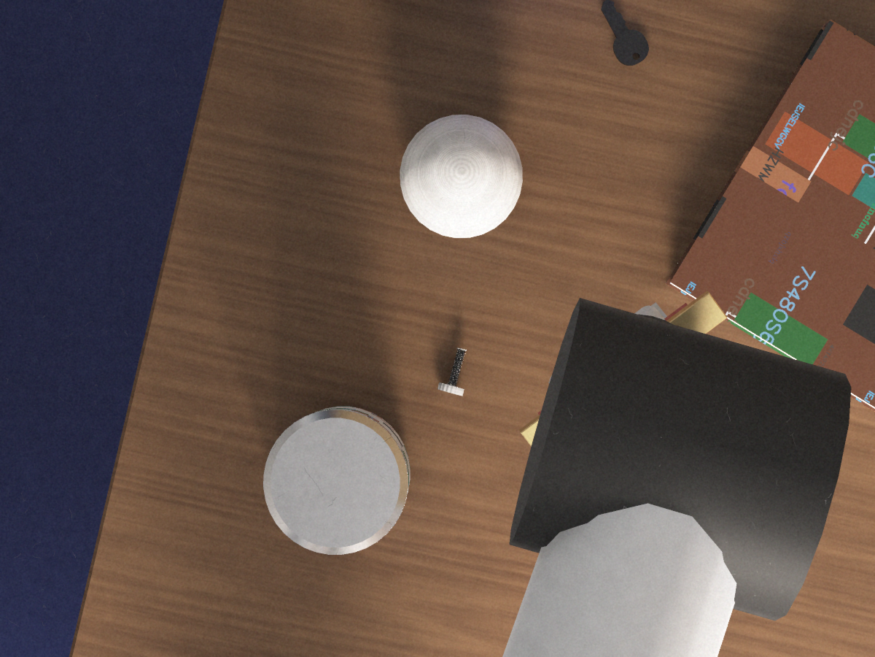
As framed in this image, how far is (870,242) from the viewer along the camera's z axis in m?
1.311

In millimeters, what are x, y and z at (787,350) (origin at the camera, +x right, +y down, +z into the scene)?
(190, 12, 1310)

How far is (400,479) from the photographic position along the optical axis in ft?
4.024

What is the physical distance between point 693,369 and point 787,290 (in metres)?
0.370

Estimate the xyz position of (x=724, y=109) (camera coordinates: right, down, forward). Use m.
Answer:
(0.159, -0.122, 1.339)

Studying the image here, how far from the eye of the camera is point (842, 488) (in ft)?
4.384

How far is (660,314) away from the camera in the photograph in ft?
3.827

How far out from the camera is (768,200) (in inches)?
51.62

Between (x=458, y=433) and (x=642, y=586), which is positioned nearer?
(x=642, y=586)

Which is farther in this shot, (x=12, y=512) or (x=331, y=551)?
(x=12, y=512)

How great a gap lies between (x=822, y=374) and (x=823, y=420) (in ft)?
0.111

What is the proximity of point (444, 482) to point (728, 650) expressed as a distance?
18.3 centimetres

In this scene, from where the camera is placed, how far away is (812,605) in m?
1.335

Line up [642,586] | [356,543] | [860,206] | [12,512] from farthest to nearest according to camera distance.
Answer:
[12,512] → [860,206] → [356,543] → [642,586]

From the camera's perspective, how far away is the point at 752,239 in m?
1.311

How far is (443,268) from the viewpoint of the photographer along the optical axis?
1.338 metres

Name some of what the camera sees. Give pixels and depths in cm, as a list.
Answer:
- key (625, 37): 133.7 cm
- ball (461, 176): 127.2 cm

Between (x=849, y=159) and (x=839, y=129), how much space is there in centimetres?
1.7
